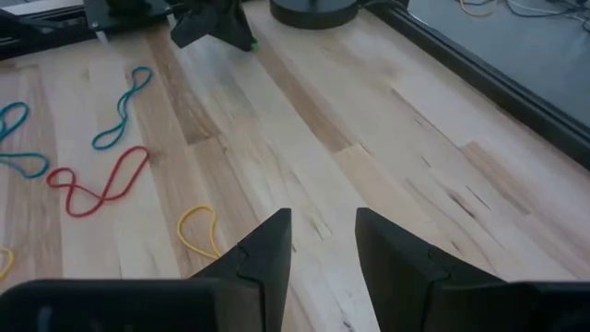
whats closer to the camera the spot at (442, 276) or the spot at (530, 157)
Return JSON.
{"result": "spot at (442, 276)"}

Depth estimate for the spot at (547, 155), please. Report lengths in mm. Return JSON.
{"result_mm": 321}

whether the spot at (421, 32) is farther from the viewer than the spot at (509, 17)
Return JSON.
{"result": false}

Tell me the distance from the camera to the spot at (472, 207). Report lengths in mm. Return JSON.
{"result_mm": 285}

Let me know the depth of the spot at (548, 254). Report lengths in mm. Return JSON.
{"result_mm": 257}

